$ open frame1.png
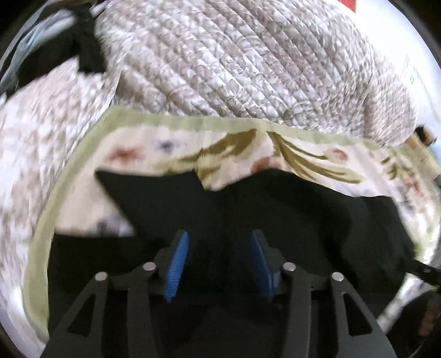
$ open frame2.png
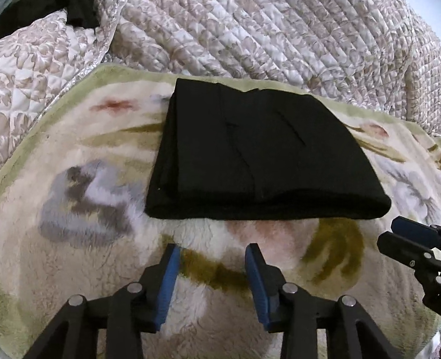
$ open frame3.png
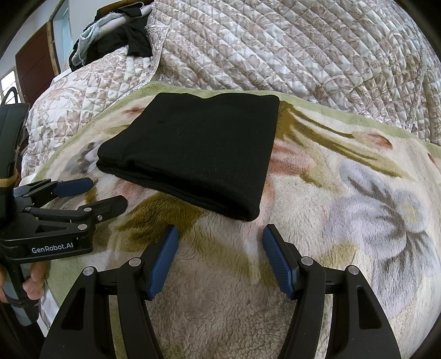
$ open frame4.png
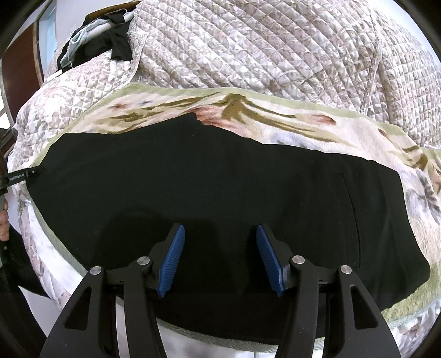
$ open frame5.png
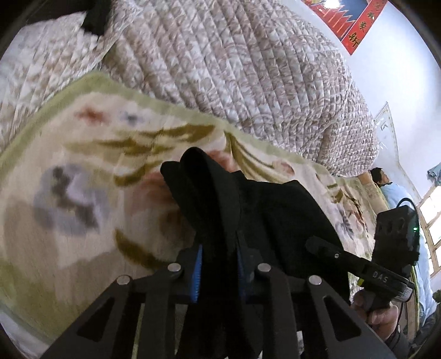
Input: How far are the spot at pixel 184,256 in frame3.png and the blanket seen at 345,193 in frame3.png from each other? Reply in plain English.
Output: 149 millimetres or so.
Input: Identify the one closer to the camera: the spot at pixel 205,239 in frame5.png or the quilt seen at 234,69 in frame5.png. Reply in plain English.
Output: I'd say the spot at pixel 205,239 in frame5.png.
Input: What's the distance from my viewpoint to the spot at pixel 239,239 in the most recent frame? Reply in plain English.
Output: I'd say 117 millimetres.
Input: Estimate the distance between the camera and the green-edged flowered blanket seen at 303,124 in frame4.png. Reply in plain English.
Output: Looks like 270 millimetres.
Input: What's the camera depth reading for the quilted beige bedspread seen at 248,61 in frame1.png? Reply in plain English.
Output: 335 millimetres.
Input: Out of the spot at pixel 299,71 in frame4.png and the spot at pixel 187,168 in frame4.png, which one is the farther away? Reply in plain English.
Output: I think the spot at pixel 299,71 in frame4.png.
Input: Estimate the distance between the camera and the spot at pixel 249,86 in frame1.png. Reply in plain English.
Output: Approximately 371 millimetres.
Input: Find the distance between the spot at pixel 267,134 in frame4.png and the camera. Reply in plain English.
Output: I'd estimate 239 millimetres.
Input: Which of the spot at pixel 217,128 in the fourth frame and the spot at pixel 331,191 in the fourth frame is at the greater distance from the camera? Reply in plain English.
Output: My answer is the spot at pixel 217,128 in the fourth frame.
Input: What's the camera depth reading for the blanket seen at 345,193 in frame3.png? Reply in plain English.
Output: Looks like 128 millimetres.
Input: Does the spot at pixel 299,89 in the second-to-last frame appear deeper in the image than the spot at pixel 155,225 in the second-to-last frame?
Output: yes
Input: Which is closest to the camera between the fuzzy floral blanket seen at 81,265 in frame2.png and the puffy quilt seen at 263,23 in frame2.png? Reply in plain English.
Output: The fuzzy floral blanket is nearer.
